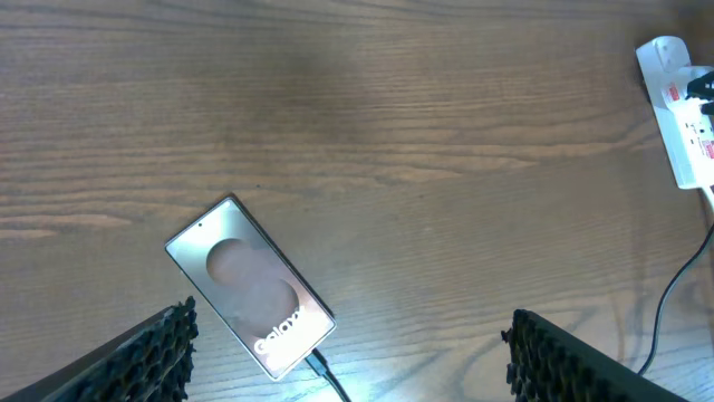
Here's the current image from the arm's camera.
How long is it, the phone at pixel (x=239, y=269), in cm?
16.5 cm.

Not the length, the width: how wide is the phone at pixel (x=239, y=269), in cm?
7.9 cm.

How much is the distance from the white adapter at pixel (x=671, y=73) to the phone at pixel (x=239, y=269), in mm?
579 mm.

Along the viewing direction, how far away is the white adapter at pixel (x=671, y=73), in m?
0.464 m.

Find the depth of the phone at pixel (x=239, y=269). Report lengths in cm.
34.2 cm.

